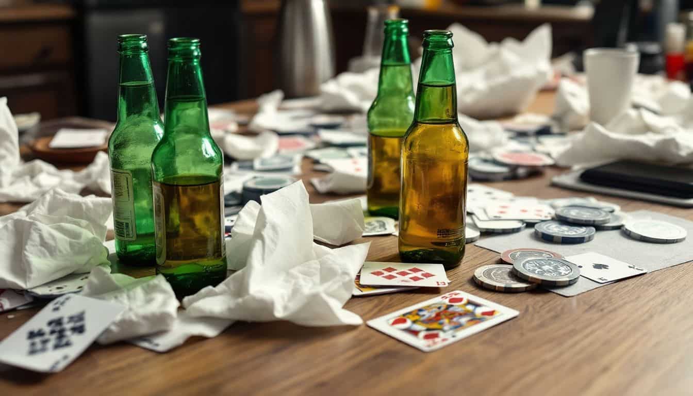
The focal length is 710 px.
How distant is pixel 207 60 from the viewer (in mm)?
3822

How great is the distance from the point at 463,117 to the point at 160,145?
2.79 feet

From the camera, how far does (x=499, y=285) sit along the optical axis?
0.79 meters

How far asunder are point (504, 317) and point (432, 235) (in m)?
0.16

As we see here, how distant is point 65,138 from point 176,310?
890 mm

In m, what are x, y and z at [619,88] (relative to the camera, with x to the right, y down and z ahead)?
(0.60, -0.24, 1.56)

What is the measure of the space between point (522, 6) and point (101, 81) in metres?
2.42

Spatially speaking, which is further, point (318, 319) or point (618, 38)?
point (618, 38)

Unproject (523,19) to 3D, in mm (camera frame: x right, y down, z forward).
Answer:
(935, -943, 3762)

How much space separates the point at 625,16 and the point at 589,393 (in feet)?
6.75

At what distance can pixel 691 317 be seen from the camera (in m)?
0.73

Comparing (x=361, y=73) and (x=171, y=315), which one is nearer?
(x=171, y=315)

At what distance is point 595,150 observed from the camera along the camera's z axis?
1.30m

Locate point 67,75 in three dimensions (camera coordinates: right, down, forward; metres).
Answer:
(-1.37, -0.60, 3.51)

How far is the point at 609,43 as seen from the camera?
2.38 meters

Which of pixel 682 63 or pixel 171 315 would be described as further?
pixel 682 63

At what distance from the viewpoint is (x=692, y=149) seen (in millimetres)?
1228

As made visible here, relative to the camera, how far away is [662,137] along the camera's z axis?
1234 mm

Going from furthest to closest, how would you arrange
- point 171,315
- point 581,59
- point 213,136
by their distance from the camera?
point 581,59
point 213,136
point 171,315

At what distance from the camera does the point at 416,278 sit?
0.81 m

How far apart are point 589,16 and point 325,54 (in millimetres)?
2073

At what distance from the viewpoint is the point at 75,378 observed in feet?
2.03

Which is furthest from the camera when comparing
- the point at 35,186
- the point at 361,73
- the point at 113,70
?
the point at 113,70
